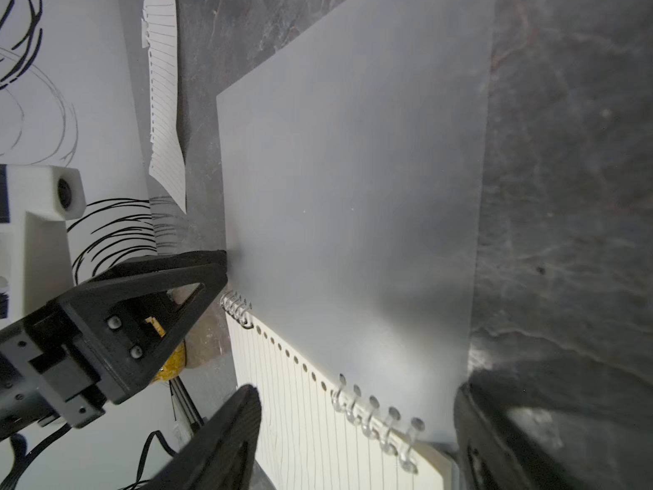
Counting only the direction the gripper points, the lined page at x=167, y=164 is ahead of the jaw tips by 30 centimeters.
With respect to the fingers, the lined page at x=167, y=164 is located on the left.
In the wrist camera image, pointing straight at the notebook at x=326, y=445 requires the gripper to move down.
Seen from the wrist camera, the notebook at x=326, y=445 is offset from the fingertips by 2 centimeters left.
